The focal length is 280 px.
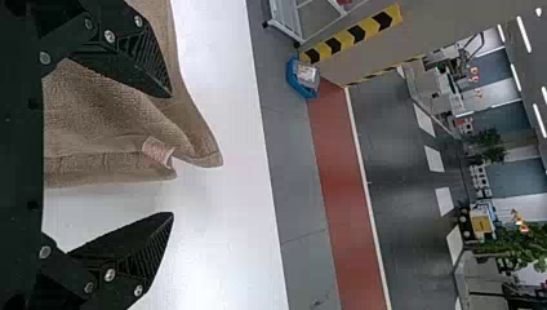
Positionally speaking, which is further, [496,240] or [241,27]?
[496,240]

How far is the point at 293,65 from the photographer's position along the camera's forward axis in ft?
6.775

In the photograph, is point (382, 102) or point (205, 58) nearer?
point (205, 58)

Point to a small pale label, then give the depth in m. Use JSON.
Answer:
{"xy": [156, 151], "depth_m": 0.247}

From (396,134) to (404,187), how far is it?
0.845 metres

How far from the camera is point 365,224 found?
102.47 inches

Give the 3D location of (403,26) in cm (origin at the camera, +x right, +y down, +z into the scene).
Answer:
(88.3, -89.6, 195.9)

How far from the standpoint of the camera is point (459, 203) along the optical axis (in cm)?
826.5

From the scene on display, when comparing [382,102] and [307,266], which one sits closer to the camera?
[307,266]

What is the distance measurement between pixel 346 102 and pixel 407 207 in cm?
189.7

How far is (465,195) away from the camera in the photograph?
9.554 m

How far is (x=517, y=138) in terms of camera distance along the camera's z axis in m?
11.525

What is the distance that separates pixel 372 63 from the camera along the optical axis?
244.6 cm

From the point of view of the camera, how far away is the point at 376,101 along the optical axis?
12.533 feet

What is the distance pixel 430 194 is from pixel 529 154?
961.8 cm

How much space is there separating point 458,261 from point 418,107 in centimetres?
345.5

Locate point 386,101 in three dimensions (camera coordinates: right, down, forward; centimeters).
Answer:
(167.0, -80.5, 429.7)

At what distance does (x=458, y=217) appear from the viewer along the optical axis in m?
7.372
